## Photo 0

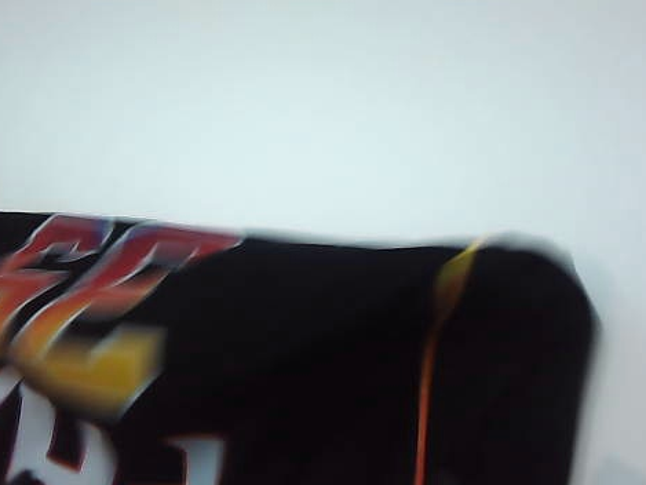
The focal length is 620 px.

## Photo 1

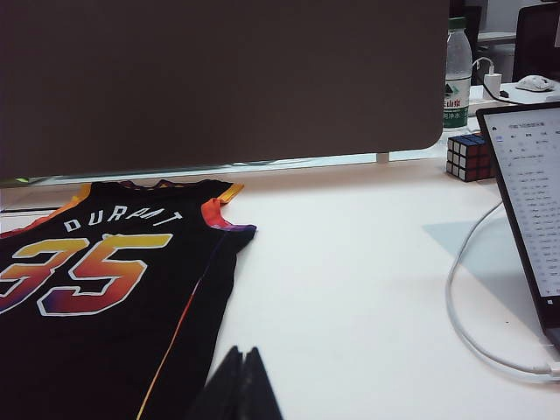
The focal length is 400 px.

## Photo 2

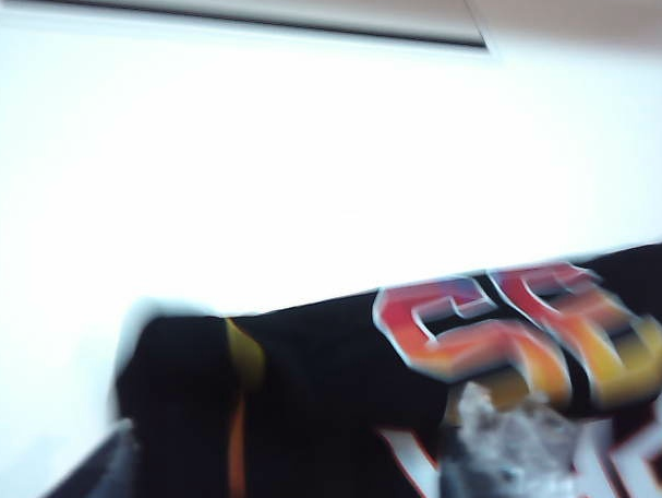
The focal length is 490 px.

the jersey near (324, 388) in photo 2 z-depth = 24 cm
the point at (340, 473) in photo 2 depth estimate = 23 cm
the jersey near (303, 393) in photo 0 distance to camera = 25 cm
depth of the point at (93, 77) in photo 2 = 30 cm
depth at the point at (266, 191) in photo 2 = 30 cm
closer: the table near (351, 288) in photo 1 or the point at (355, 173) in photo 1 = the table near (351, 288) in photo 1
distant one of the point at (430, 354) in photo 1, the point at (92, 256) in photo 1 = the point at (92, 256) in photo 1
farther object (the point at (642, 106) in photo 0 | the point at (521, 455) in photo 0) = the point at (642, 106) in photo 0
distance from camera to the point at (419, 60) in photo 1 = 64 cm
